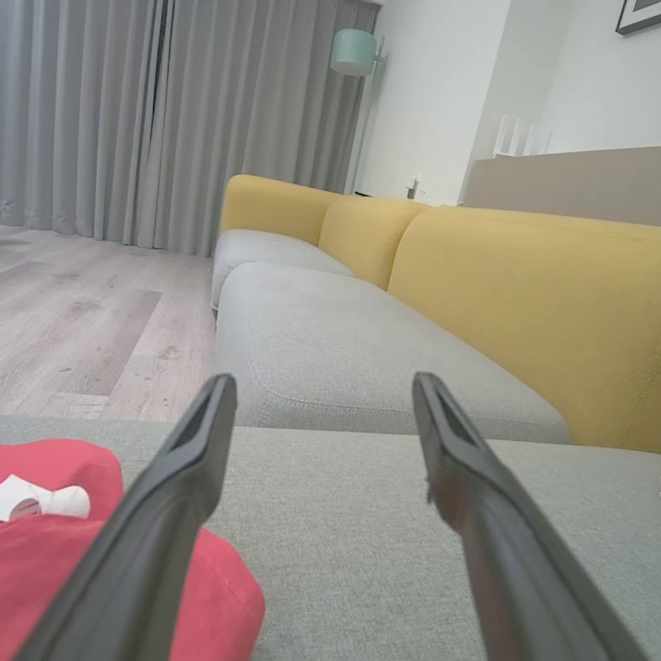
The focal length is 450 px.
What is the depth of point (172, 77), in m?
3.002
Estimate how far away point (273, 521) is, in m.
0.299
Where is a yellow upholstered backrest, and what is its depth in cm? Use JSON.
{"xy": [638, 316], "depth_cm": 71.4}
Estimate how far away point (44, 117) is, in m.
2.919
